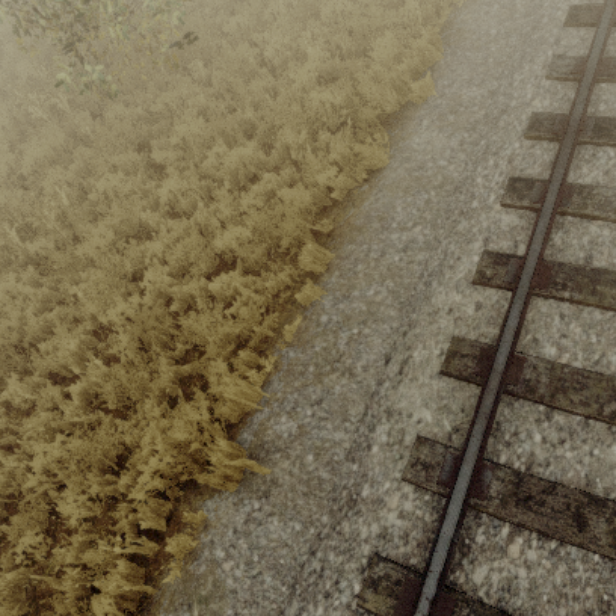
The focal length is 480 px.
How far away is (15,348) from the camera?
22.8 ft

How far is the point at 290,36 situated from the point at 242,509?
803 centimetres

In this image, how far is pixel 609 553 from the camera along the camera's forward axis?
3265 mm

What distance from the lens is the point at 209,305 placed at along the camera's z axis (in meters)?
5.89

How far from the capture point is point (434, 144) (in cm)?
624

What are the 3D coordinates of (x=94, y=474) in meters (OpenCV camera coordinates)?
(-2.33, 1.84, 5.18)

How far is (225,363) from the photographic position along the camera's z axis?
17.6ft

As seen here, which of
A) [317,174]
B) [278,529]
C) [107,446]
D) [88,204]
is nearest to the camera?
[278,529]

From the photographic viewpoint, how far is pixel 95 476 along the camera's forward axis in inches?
205

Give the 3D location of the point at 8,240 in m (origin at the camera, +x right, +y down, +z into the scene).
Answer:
(-4.44, -0.95, 7.41)

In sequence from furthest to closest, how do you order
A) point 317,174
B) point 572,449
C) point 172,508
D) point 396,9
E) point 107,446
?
point 396,9 > point 317,174 > point 107,446 > point 172,508 > point 572,449

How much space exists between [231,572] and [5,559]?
2.69 meters

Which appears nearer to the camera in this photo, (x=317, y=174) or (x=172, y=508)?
(x=172, y=508)

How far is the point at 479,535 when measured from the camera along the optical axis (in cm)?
358

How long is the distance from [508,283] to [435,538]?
2485 mm

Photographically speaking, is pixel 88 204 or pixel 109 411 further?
pixel 88 204

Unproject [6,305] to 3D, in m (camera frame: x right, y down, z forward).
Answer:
(-4.20, 0.01, 6.88)

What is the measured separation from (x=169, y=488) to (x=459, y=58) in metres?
6.80

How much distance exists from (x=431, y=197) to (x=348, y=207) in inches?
46.0

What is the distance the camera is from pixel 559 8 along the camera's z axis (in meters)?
6.82

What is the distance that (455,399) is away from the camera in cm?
423

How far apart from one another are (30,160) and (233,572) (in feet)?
24.8

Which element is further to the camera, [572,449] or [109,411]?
[109,411]
